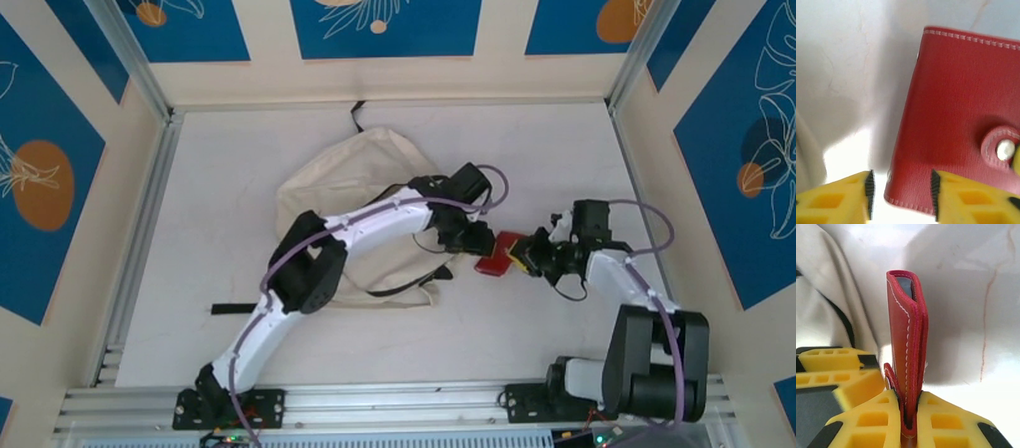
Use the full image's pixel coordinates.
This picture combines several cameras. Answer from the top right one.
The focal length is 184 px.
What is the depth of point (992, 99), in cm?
9.3
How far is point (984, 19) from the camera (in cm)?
14.5
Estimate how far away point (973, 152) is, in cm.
9.4
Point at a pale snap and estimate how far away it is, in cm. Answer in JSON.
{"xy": [1004, 149], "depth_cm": 9.0}
